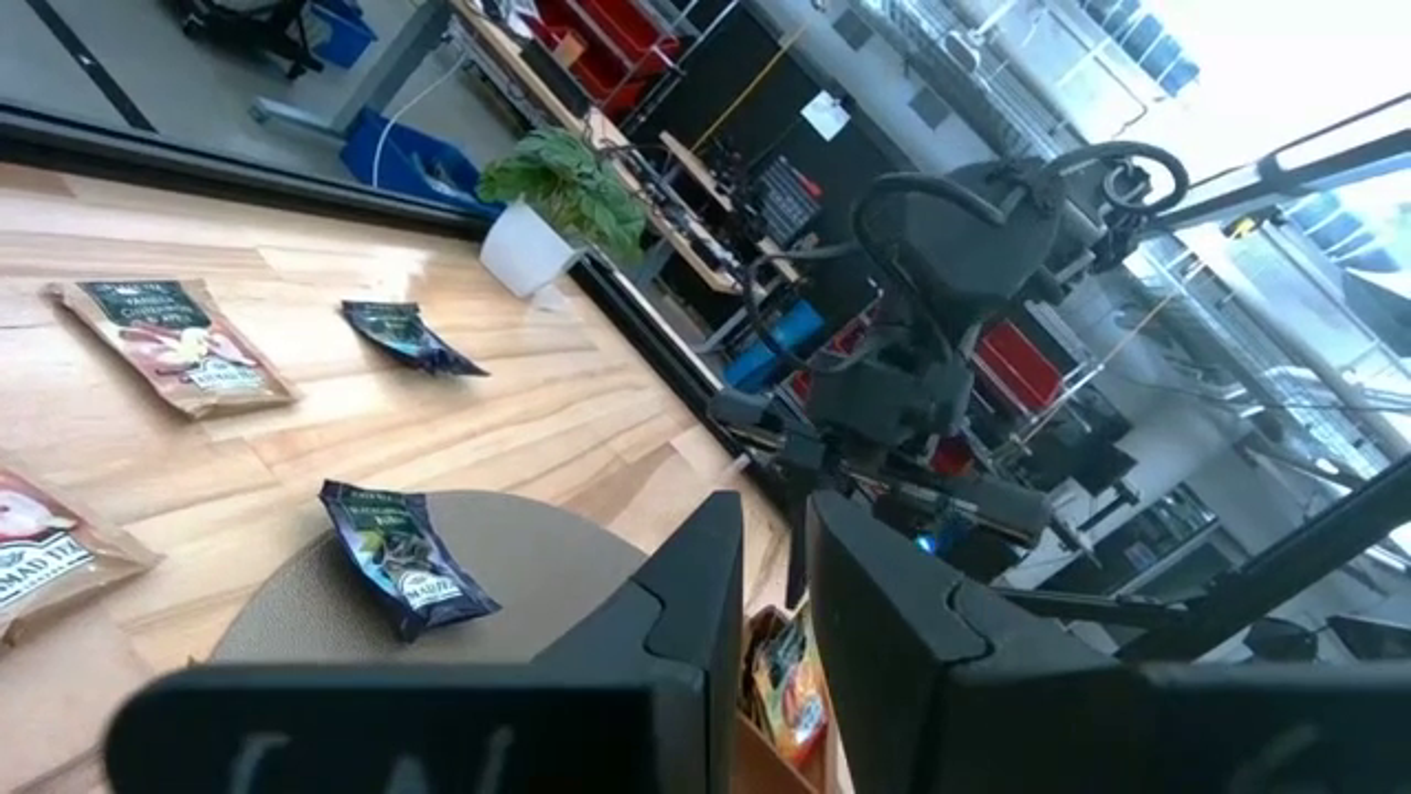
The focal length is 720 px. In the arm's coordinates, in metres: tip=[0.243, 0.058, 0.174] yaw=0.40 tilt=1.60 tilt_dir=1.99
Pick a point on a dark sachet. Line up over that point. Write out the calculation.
Dark sachet: at (389, 323)
Where the gripper would land: below the image
Offset right in the image: about -0.117 m
Offset up in the image: about 0.325 m
Image right, in the arm's axes = (cos(yaw), sin(yaw)) = (cos(0.40), sin(0.40)) = (0.921, 0.389)
Image up, in the arm's axes = (-sin(yaw), cos(yaw)) = (-0.389, 0.921)
Move = offset right * image right + offset up * image up = -0.117 * (0.921, 0.389) + 0.325 * (-0.389, 0.921) = (-0.234, 0.254) m
Target = tip + move = (0.243, 0.058) + (-0.234, 0.254) = (0.009, 0.312) m
Distance to move = sqrt((-0.234)^2 + 0.254^2) = 0.345 m
Already lined up (within 0.02 m)? 0.345 >= 0.02, so no
